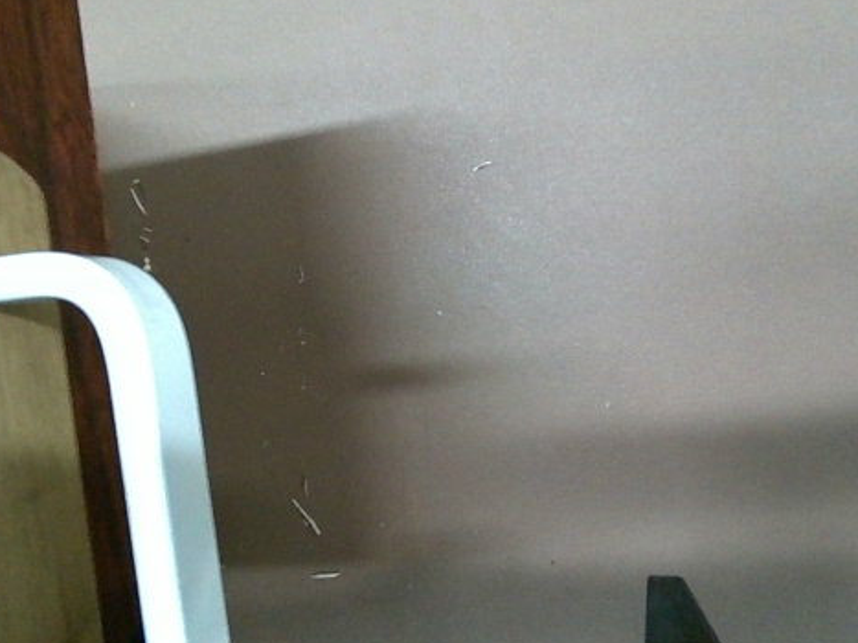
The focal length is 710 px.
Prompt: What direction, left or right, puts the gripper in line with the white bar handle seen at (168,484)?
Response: My answer: left.

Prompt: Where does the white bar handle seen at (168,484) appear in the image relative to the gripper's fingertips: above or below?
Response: The white bar handle seen at (168,484) appears above the gripper's fingertips in the image.

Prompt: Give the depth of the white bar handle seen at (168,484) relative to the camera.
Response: 11.4 centimeters from the camera.

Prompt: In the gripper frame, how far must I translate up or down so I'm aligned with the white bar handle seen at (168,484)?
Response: Go 4.1 centimeters up.

